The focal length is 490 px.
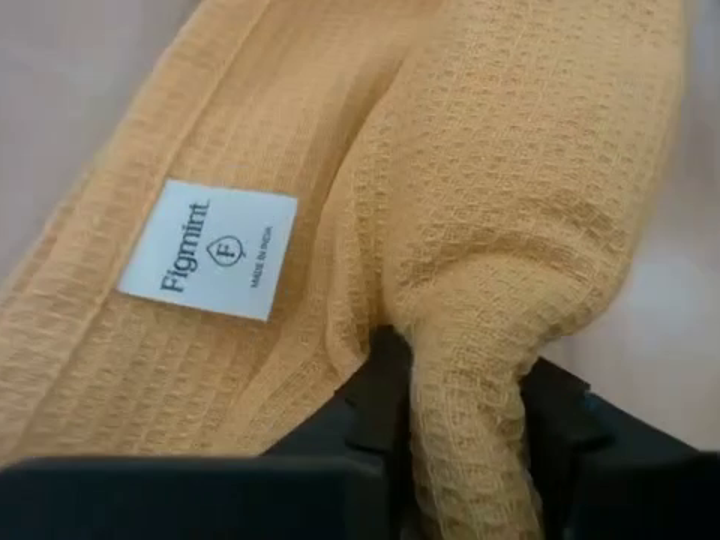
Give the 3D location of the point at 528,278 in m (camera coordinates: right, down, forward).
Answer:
(0.030, 0.001, 0.083)

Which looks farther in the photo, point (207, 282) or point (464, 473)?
point (207, 282)

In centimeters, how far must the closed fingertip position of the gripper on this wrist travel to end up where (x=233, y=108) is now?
7.7

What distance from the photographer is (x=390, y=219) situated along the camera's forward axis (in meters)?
0.10

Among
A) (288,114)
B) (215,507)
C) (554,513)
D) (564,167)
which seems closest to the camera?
(215,507)

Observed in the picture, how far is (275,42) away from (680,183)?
0.13 m

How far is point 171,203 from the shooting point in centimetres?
11.0

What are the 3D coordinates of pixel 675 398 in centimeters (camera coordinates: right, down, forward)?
(8.0, 3.3, 11.7)

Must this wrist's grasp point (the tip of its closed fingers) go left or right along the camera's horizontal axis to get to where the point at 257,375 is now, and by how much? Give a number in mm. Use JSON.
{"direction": "left", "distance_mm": 40}

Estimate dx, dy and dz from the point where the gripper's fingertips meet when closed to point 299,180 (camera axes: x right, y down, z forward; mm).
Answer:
(-33, -41, 7)

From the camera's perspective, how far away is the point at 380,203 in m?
0.10

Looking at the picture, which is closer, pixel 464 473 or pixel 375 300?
pixel 464 473

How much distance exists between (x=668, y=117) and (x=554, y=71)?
0.079 feet

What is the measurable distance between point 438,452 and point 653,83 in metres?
0.08

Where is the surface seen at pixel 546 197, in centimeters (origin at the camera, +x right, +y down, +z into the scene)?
(3.4, -1.3, 8.6)

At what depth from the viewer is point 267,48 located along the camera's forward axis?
0.13 m

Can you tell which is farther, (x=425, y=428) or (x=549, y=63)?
(x=549, y=63)

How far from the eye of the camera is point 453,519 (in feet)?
0.23

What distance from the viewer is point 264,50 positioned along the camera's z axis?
0.412ft

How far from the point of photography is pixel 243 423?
0.10 m

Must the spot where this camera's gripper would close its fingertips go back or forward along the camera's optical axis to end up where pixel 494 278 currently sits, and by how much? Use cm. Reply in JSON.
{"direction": "back", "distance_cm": 2.4}

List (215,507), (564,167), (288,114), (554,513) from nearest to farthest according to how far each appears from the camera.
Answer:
(215,507) → (554,513) → (564,167) → (288,114)

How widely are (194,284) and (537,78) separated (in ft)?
0.27

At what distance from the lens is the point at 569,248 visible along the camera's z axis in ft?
0.27

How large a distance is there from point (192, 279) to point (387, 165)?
1.90 inches

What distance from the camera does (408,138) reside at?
0.335ft

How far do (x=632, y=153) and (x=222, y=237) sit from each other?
0.09 m
